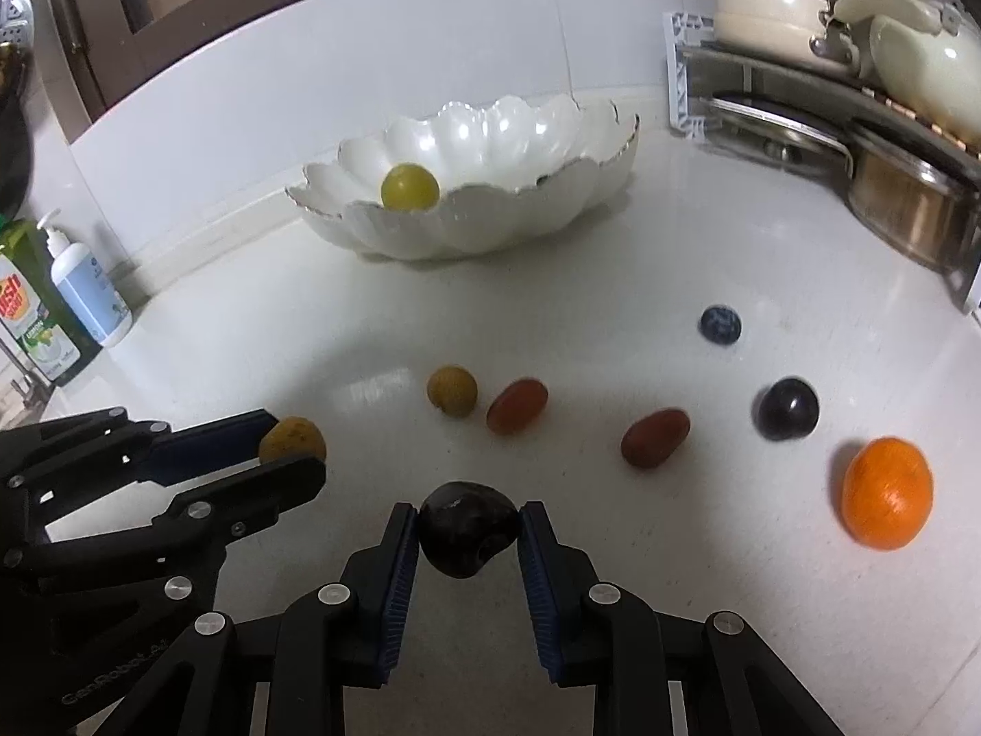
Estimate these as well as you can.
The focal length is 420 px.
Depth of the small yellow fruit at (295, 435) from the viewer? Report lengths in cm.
About 14.0 cm.
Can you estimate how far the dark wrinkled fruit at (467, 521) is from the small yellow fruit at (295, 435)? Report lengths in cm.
About 7.0 cm.
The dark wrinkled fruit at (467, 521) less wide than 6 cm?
Yes.
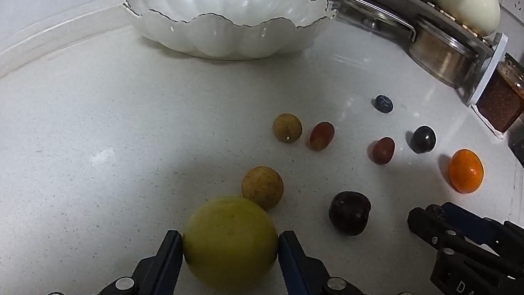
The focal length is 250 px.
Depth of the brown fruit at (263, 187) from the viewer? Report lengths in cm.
About 14.7 cm.
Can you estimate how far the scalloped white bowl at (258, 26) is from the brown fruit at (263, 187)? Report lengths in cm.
About 15.2 cm.
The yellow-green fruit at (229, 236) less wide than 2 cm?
No.
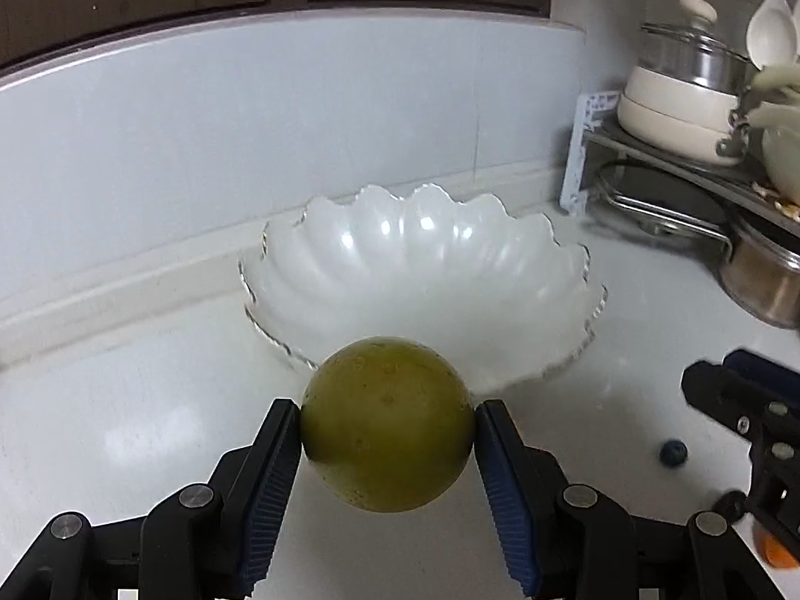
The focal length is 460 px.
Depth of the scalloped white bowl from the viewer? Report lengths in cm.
About 43.6 cm.
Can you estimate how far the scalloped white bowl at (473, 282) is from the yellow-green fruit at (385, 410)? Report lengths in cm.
About 34.7 cm.
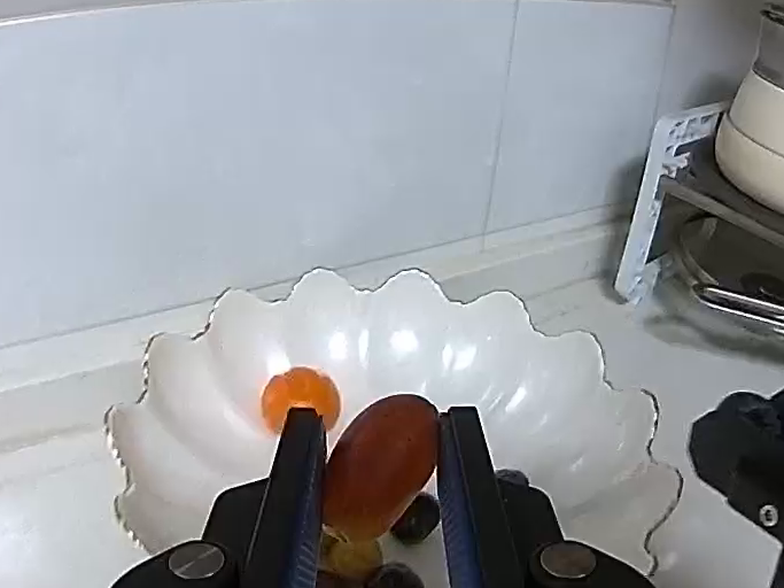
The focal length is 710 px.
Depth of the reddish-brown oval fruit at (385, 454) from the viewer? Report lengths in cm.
About 11.8 cm.
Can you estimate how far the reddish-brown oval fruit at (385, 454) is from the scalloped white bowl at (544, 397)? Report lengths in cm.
About 31.9 cm.
